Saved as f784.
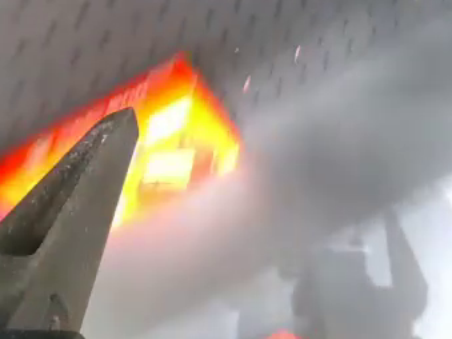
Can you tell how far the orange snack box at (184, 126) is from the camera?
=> around 34.2 centimeters
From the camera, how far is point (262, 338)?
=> around 31.3 centimeters
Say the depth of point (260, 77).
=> around 39.9 centimeters
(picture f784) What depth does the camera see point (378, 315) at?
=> around 28.6 centimeters
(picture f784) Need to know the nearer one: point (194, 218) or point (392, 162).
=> point (392, 162)
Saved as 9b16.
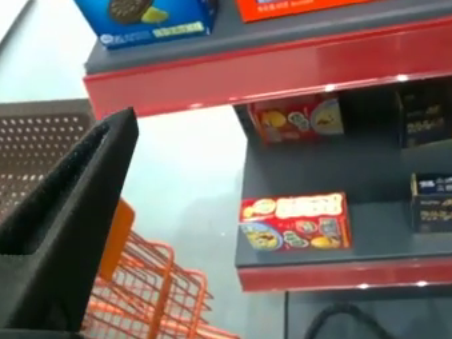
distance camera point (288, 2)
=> around 31.6 centimeters
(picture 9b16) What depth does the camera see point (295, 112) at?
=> around 80.3 centimeters
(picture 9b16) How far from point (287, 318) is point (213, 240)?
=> around 34.6 centimeters
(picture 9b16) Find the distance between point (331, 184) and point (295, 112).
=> around 14.8 centimeters
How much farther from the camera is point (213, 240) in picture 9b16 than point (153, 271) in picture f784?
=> 103.6 centimeters
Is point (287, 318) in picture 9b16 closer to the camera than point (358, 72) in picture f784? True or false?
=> false
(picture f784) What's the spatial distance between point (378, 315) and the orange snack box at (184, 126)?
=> around 19.4 centimeters
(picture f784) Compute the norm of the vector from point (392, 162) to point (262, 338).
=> around 16.6 centimeters
